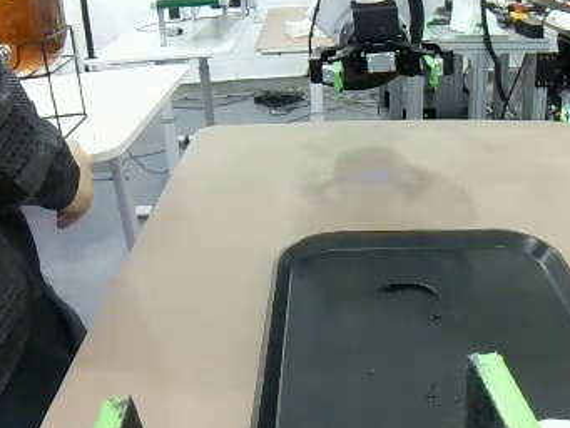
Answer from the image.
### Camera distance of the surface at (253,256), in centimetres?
57.8 centimetres

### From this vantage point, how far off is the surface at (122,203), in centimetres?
117.0 centimetres

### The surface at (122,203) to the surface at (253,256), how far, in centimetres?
66.2 centimetres

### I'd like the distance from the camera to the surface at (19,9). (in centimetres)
83.6 centimetres

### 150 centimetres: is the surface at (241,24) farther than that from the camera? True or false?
True

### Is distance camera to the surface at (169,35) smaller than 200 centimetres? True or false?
False

